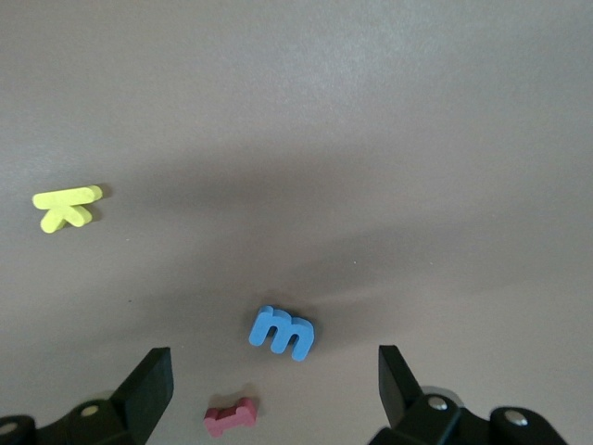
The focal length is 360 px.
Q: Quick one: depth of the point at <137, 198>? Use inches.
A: Approximately 7.7 in.
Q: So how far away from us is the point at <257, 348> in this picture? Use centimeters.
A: Around 22.3 cm.
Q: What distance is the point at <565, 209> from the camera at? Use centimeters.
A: 20.0 cm from the camera.
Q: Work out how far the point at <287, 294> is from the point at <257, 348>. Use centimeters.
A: 4.2 cm or so.
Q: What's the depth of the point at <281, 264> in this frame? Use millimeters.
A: 208 mm.
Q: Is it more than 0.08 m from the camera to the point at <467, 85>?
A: yep
